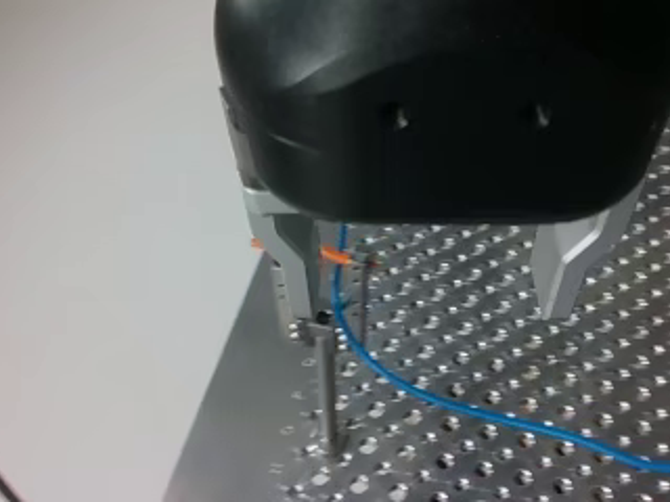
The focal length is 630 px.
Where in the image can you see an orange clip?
(338,254)

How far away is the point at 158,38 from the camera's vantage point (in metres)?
0.557

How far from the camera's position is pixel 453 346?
359 millimetres

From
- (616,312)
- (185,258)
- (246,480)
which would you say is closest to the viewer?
(246,480)

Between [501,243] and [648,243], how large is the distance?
0.313 feet

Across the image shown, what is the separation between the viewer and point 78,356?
0.368 metres

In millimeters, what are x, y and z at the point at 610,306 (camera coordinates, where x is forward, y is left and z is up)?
(371, -165, -33)

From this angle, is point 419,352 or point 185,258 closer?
point 419,352

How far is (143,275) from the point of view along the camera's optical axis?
0.401m

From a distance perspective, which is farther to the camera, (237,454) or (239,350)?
(239,350)

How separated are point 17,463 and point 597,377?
0.308 metres

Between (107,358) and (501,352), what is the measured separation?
222 mm

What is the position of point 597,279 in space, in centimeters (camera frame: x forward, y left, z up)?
(38.3, -16.2, -1.7)

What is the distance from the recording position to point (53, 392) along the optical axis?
35.5cm

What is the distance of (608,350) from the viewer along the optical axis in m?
0.354

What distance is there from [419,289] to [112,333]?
7.11 inches

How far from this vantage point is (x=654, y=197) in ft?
1.387

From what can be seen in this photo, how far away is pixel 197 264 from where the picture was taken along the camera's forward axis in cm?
40.4
